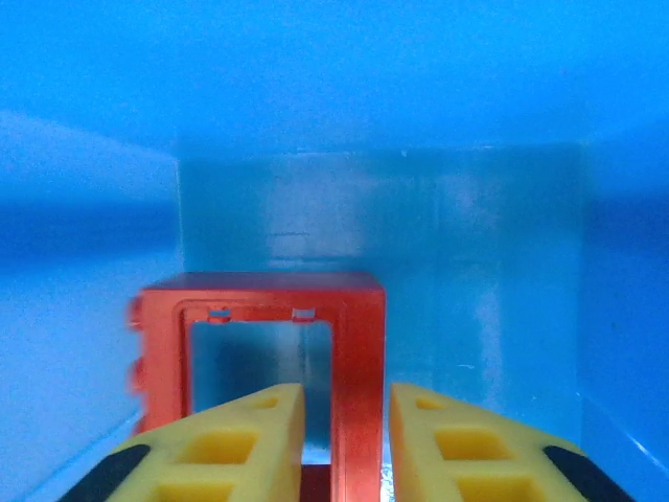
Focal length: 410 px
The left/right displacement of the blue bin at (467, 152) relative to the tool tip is 35 millimeters to the right.
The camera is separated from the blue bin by 118 millimeters.
